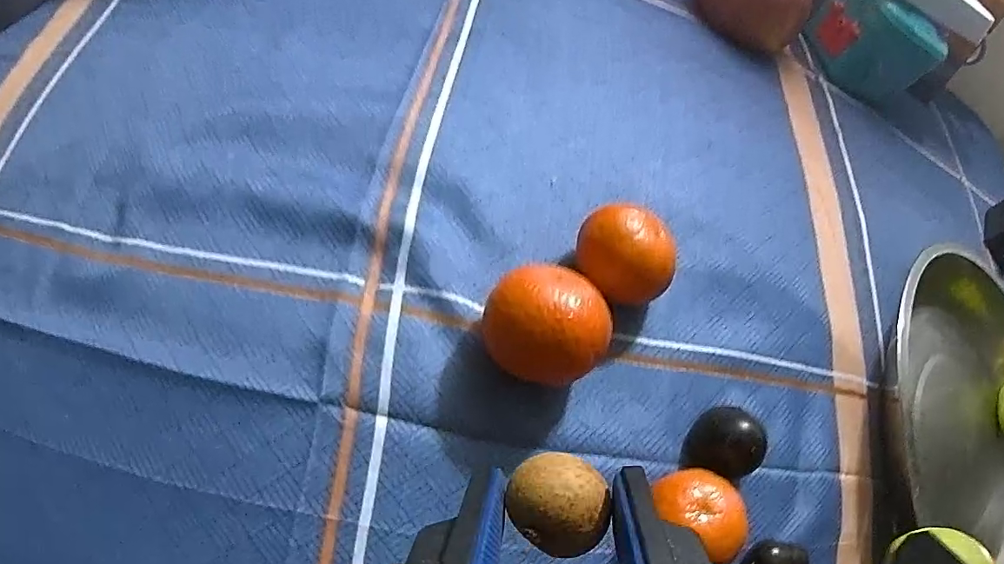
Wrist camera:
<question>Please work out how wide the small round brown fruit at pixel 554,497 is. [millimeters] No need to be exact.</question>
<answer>26</answer>
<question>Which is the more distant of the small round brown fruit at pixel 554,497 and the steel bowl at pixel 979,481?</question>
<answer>steel bowl</answer>
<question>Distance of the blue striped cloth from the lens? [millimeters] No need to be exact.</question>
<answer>152</answer>
